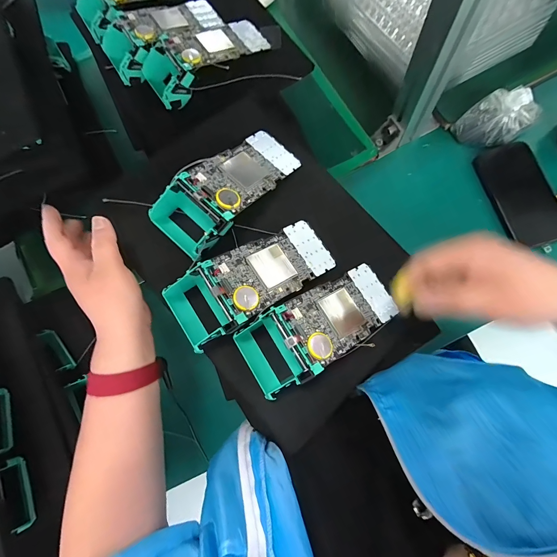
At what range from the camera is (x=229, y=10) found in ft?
1.462

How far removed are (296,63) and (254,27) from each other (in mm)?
83

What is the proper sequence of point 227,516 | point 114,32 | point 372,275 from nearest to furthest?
point 227,516 < point 372,275 < point 114,32

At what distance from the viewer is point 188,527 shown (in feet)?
0.894

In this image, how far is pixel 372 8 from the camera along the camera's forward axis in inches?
19.13

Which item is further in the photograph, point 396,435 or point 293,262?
point 293,262

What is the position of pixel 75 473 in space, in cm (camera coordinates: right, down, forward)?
(-18.2, 17.5, 25.7)

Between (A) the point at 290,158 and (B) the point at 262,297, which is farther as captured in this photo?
(A) the point at 290,158

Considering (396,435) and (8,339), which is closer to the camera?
(396,435)

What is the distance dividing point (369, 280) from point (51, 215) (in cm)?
33.8

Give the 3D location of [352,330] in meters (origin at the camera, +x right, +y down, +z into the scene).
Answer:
(0.074, 0.052, 0.290)

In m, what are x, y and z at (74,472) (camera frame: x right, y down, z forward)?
(-0.183, 0.174, 0.257)

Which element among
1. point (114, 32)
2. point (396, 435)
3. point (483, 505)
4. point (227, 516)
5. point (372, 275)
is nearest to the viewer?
point (483, 505)

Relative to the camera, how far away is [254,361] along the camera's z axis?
0.287 metres

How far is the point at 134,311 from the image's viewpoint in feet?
0.900

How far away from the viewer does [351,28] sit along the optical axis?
512 mm

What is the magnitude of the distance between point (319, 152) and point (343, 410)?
39.9cm

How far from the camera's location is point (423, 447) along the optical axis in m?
0.217

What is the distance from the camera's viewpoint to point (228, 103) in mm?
405

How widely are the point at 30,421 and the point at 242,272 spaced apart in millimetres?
322

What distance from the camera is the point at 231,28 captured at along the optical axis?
423mm

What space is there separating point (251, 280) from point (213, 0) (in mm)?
462

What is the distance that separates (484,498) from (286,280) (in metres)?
0.219
